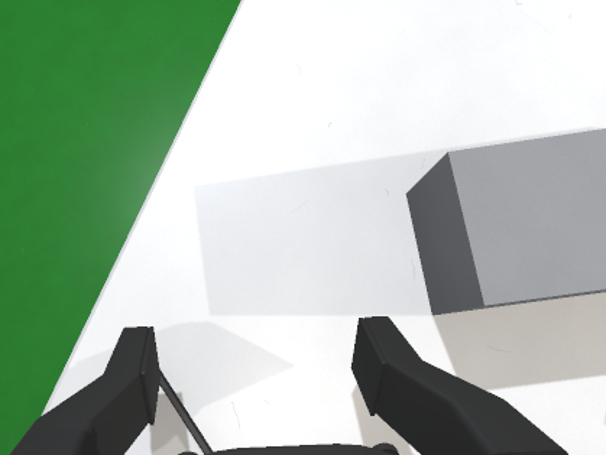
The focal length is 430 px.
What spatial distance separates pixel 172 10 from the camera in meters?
1.065

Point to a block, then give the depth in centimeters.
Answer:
(582, 213), 13.9 centimeters

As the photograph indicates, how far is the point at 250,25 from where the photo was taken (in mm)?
184

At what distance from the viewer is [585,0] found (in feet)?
0.669

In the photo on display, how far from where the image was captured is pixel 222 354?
0.146m

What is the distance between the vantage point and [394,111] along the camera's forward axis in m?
0.181

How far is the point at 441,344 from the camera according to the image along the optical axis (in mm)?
158

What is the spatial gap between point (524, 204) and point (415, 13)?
0.319 ft

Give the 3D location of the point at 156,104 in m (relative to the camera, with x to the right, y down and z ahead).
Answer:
(-0.345, -0.279, 0.992)

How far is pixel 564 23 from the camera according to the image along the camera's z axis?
0.200 meters

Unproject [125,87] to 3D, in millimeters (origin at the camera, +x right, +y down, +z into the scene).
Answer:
(-422, -324, 994)

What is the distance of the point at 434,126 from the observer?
18.1 centimetres
